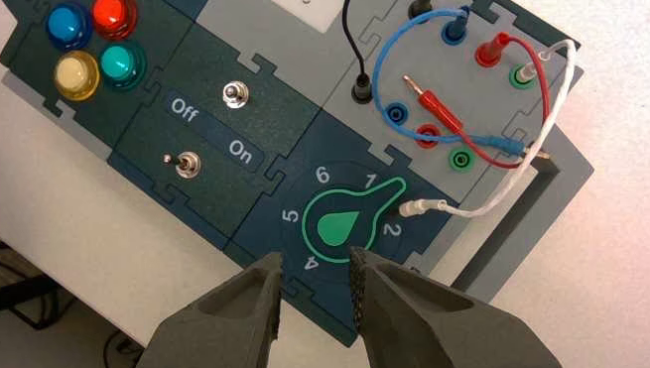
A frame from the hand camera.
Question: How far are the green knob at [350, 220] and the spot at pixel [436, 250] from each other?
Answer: about 5.7 cm

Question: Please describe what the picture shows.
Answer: A dark gripper is positioned over a panel of interlocking tiles with coloured buttons, toggle switches, a numbered dial, and sockets with coloured wires.

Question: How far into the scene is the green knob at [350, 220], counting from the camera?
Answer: about 23.8 cm

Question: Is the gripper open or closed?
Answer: Open

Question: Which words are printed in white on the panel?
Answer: The words "Off" and "On" are printed in white.

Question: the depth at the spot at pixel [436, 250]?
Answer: about 25.5 cm

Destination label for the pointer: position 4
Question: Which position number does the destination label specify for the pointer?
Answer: The label specifies position 4.

